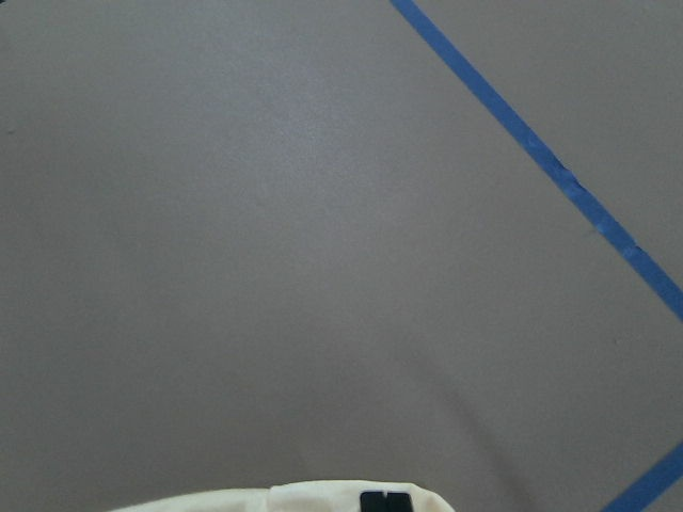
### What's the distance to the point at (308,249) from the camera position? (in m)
0.244 m

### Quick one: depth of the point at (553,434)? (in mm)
215 mm

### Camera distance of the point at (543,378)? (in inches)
8.7 in

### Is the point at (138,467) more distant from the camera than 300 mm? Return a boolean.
False

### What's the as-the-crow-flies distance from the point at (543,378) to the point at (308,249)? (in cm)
12.4 cm

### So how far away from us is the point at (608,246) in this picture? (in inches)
9.2 in

